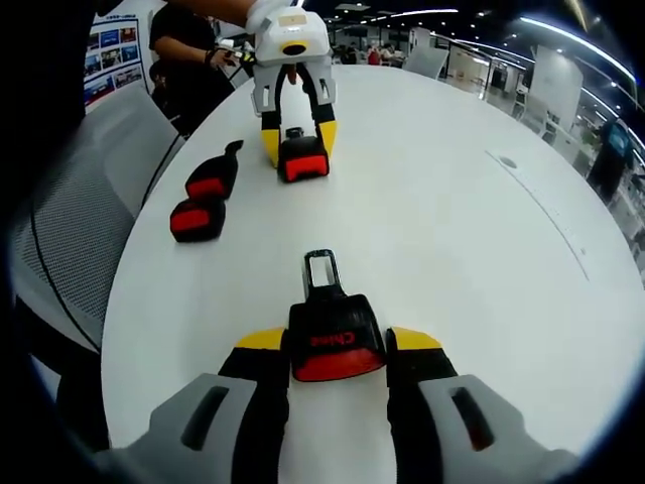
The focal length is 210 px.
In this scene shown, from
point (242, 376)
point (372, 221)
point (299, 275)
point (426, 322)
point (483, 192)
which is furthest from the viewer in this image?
point (483, 192)

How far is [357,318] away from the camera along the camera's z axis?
0.108 m

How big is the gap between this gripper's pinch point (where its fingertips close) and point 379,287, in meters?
0.046

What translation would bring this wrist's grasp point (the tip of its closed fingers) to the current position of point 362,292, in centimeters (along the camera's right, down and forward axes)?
(1.9, -2.4, 1.8)

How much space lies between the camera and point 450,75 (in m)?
3.585

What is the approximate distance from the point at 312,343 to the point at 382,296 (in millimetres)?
64

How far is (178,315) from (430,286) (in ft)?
0.642

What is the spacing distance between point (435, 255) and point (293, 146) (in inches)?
7.26

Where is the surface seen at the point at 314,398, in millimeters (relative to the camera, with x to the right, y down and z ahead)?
(-9, 93, 99)

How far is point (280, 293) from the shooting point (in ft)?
0.473

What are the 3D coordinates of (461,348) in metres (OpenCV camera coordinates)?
(0.089, 0.075, 0.111)

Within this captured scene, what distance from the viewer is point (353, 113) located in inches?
15.44

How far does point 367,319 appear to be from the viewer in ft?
0.352

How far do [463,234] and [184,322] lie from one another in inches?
9.91

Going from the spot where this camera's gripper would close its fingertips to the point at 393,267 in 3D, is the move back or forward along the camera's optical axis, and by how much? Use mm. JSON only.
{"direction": "forward", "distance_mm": 31}

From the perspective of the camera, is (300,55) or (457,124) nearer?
(300,55)

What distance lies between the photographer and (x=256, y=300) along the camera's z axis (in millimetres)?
141

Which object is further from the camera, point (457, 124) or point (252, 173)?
point (457, 124)

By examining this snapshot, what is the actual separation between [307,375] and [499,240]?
0.697ft

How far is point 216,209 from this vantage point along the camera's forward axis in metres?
0.174

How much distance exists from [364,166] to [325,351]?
0.698 ft

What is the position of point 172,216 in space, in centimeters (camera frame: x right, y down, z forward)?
(-14.5, -2.0, 15.8)

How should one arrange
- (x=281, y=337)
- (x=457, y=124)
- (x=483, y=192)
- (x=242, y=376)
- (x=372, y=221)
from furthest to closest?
(x=457, y=124), (x=483, y=192), (x=372, y=221), (x=281, y=337), (x=242, y=376)

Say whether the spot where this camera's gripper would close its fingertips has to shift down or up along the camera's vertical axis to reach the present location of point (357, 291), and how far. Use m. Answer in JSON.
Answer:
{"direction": "up", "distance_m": 0.025}

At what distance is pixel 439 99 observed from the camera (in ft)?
1.873

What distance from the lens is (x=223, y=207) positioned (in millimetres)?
189

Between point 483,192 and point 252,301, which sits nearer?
point 252,301
